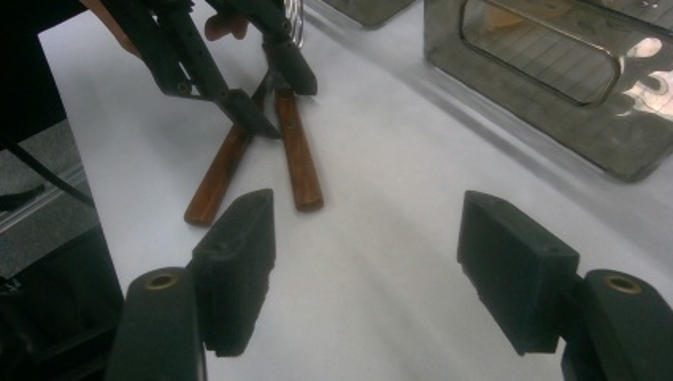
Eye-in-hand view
Q1. The spot at pixel column 640, row 253 vs the knife handles located at column 297, row 151: is the first one nearer the camera?
A: Yes B: No
A1. A

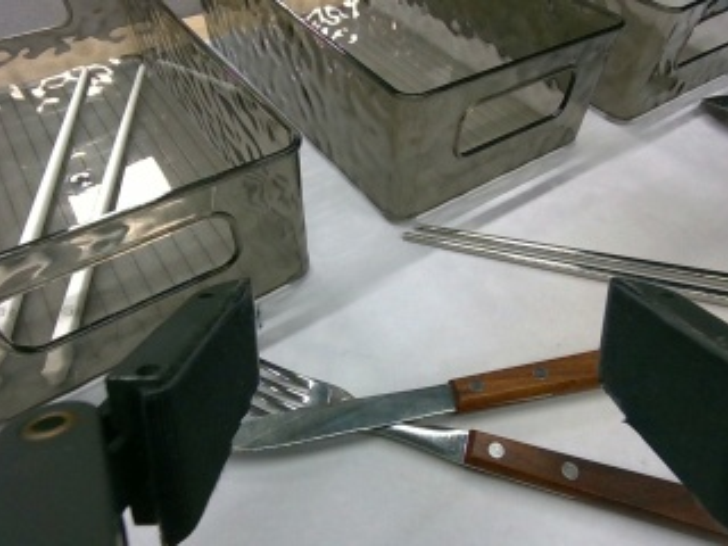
Q2. The fork located at column 581, row 472 vs the spot at pixel column 396, row 374: is the first one nearer the camera?
A: No B: Yes
A2. B

